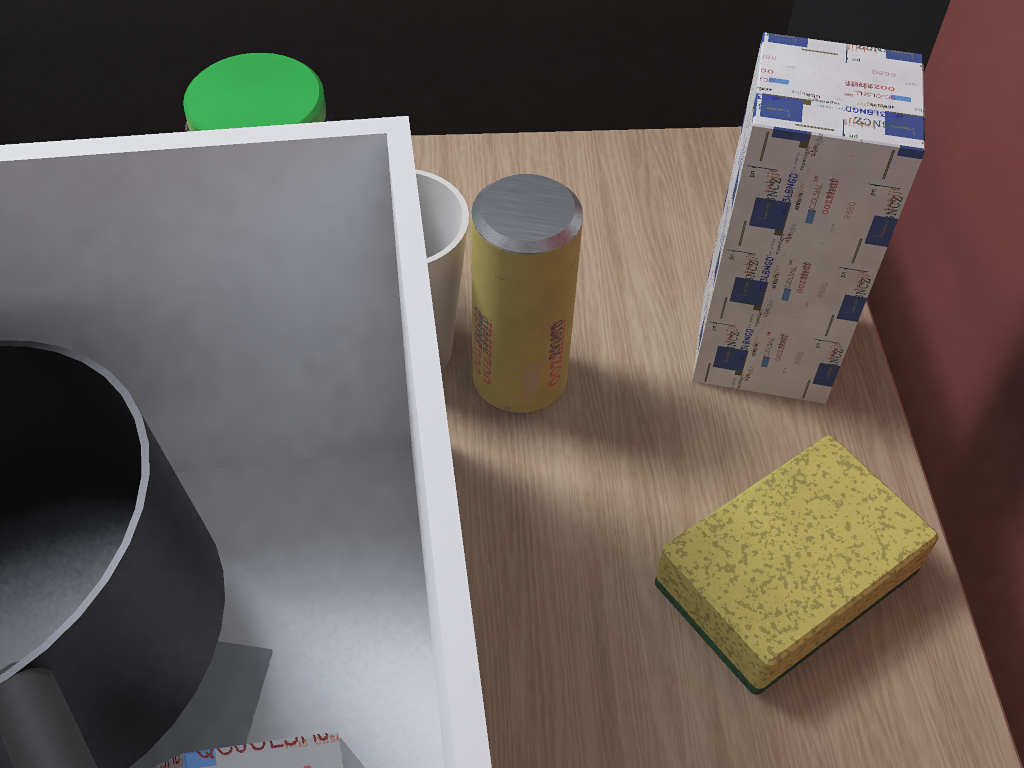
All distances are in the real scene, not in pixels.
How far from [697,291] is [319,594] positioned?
290mm

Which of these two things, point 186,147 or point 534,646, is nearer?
point 186,147

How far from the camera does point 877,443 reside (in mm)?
640

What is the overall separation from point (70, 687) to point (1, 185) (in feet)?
0.625

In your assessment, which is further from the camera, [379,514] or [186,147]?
[379,514]

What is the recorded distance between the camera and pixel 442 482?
0.358 meters

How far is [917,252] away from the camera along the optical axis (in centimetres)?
80.9

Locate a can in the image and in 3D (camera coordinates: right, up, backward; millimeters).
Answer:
(523, 290), at (6, 45, -562)

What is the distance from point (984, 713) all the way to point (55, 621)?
1.384 ft

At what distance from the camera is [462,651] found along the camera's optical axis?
0.325m

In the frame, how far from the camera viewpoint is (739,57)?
89.1 cm

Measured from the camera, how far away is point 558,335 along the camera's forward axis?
0.600 metres

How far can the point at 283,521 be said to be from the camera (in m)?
0.598

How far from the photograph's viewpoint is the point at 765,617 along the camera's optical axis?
1.757ft

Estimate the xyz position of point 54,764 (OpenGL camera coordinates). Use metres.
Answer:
(-0.139, -0.116, -0.357)

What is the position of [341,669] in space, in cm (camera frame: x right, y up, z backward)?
(-8.0, -13.4, -55.1)

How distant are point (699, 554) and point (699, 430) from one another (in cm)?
10.5

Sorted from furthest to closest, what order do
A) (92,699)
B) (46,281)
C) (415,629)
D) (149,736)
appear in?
(415,629) → (46,281) → (149,736) → (92,699)
